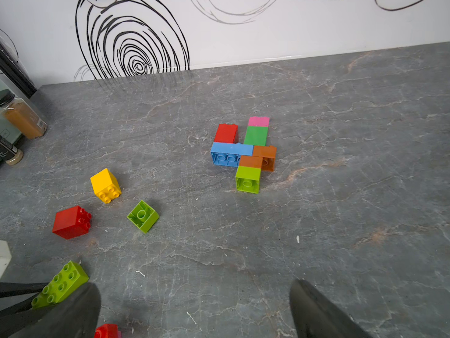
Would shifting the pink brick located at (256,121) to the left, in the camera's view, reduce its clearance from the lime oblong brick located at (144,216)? Yes.
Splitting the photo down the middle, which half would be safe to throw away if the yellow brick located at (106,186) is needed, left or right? Right.
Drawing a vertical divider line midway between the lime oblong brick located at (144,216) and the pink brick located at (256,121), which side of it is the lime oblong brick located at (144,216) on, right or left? Left.
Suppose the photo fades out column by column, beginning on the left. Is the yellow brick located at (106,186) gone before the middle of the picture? Yes.
